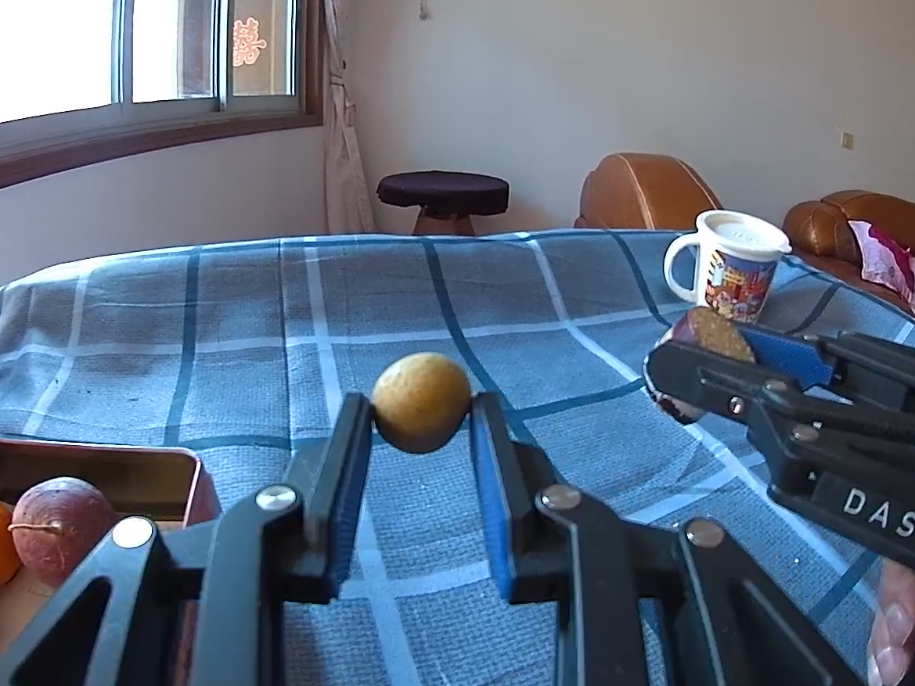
<question>Which side edge of the image is the lidded cartoon mug not nearer to than the purple passion fruit at (62, 529), left or right?</question>
<answer>left</answer>
<question>For the small round yellow-brown fruit at (422, 402) and the lidded cartoon mug to be equally far from the camera by moving only the small round yellow-brown fruit at (422, 402), should the small round yellow-brown fruit at (422, 402) go toward the camera or away from the camera?</question>
<answer>away from the camera</answer>
<question>A cursor meant for the lidded cartoon mug was placed on the small round yellow-brown fruit at (422, 402) by mistake. Which direction, as seen in this photo, corrects it: right or left?</question>
<answer>right</answer>
<question>Which side of the small round yellow-brown fruit at (422, 402) would I tap, left or right as seen in the image, to move it closer to the purple passion fruit at (62, 529)?</question>
<answer>right</answer>
